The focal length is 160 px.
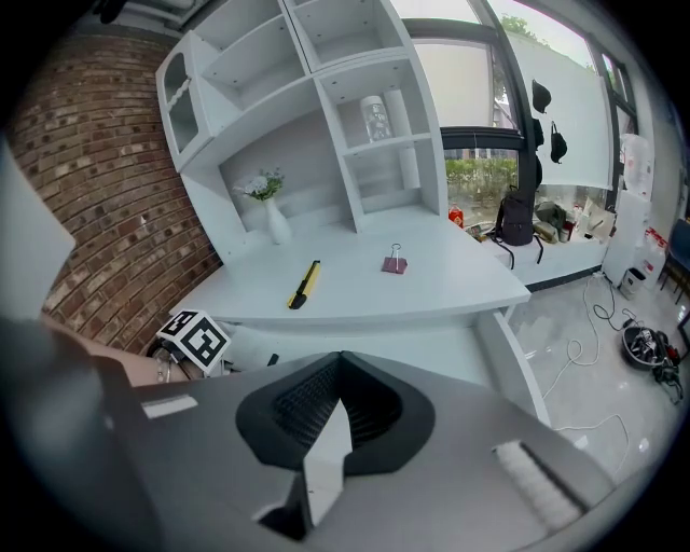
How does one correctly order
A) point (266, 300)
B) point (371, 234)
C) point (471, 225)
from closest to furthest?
point (266, 300), point (371, 234), point (471, 225)

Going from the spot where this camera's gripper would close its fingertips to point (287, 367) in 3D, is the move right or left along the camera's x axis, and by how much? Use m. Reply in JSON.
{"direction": "left", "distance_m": 0.025}

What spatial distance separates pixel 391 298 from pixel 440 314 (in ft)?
0.24

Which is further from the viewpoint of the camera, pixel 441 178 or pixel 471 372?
pixel 441 178

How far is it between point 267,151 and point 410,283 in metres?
0.89

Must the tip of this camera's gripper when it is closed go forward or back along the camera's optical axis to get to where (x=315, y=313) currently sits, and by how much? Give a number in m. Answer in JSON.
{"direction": "forward", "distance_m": 0.154}

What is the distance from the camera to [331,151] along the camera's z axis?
25.34 inches

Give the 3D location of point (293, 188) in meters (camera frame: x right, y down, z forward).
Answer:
(-0.258, -0.437, 0.762)

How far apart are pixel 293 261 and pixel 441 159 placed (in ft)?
1.71

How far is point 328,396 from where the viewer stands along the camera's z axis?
0.09 m

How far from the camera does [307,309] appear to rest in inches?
10.73

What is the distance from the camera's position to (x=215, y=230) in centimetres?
67.1

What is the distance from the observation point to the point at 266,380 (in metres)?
0.07

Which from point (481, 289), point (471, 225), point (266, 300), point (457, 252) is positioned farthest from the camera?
point (471, 225)

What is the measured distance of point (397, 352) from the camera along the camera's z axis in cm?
28.9

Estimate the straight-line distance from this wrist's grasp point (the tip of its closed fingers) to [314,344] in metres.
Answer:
0.28

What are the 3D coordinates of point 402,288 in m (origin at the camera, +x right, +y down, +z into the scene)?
(0.095, 0.025, 0.253)

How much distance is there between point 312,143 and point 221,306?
29.74 inches

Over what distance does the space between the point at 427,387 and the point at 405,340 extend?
0.27 meters

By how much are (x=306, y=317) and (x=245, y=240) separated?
84.8 centimetres

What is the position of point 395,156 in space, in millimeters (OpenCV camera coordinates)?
(230, -523, 624)

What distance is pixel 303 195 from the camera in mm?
781

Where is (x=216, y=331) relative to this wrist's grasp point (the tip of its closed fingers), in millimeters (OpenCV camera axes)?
(-179, 32, 87)

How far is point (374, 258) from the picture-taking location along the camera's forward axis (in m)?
0.36

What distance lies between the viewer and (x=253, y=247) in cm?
81.7

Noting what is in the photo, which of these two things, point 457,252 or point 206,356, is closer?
point 206,356

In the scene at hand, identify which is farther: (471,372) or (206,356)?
(471,372)
